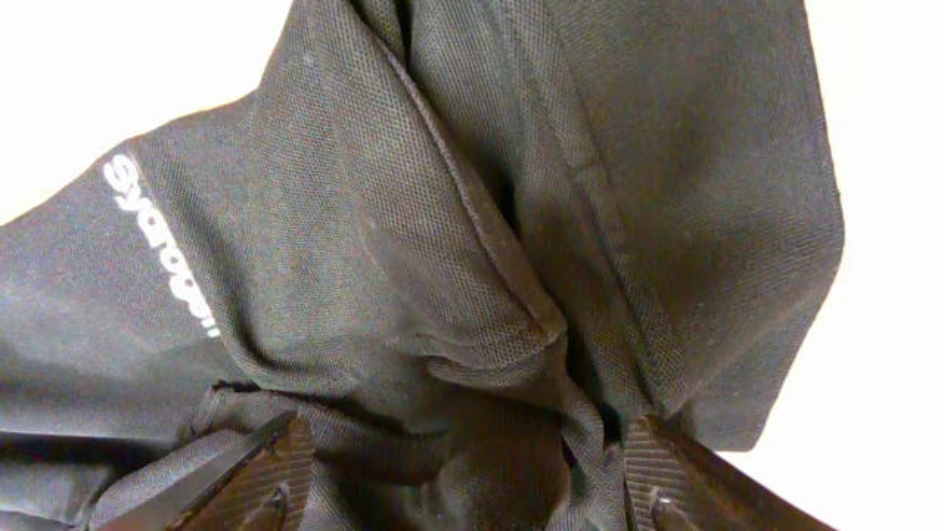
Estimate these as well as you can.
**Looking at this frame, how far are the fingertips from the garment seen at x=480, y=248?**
4 centimetres

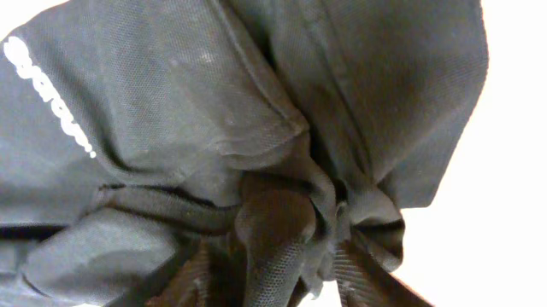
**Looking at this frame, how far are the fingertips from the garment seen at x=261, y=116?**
5 centimetres

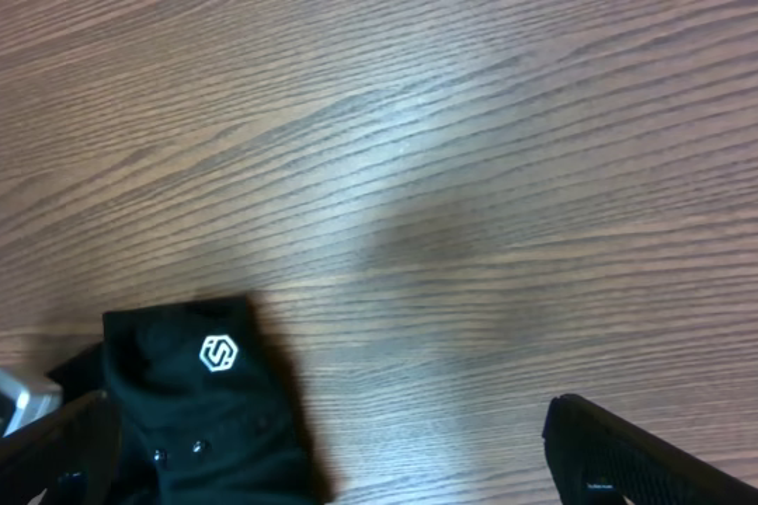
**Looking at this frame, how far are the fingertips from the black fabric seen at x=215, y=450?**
25 centimetres

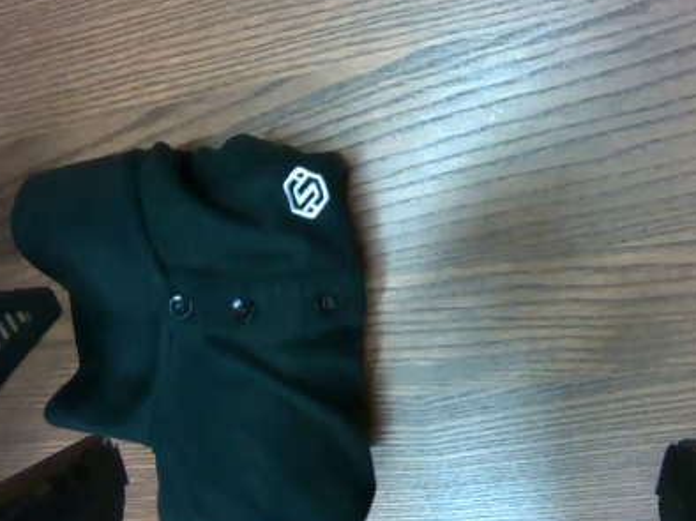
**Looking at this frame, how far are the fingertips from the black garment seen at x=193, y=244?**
23 centimetres

